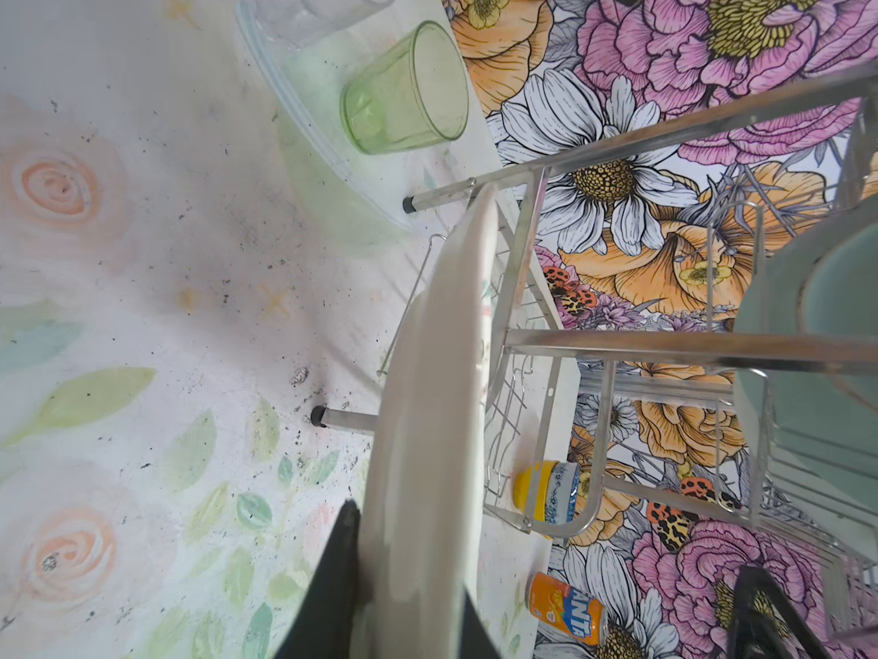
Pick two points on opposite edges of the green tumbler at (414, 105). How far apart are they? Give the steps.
Actual size ≈ 7.8 cm
Edge pixels: (378, 58), (442, 141)
Apparent size = sqrt((442 - 378)^2 + (141 - 58)^2) = 105 px
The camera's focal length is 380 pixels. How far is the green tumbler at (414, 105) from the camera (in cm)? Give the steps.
Distance from the camera = focal length * actual size / apparent size = 380 * 7.8 / 105 = 28.2 cm
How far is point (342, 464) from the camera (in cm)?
33.9
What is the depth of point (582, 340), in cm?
21.3
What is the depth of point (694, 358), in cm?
18.0
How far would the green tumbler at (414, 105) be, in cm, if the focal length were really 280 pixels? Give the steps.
Distance from the camera = focal length * actual size / apparent size = 280 * 7.8 / 105 = 20.8 cm
